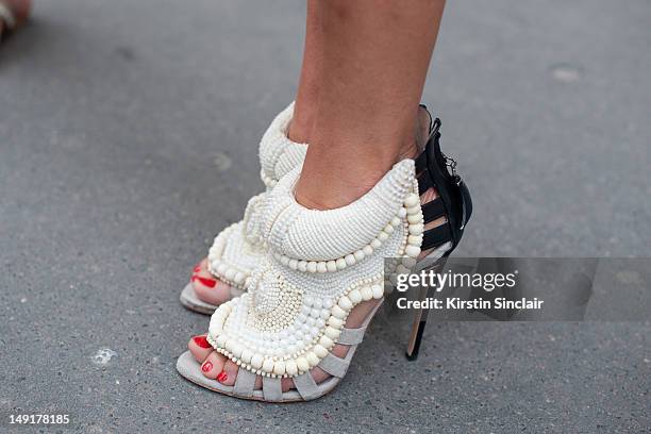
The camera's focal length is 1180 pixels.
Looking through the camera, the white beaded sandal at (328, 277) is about 917 mm away.
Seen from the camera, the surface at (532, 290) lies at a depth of 1091 mm.
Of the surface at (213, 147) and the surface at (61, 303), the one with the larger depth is the surface at (213, 147).
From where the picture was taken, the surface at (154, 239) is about 1117 mm away.
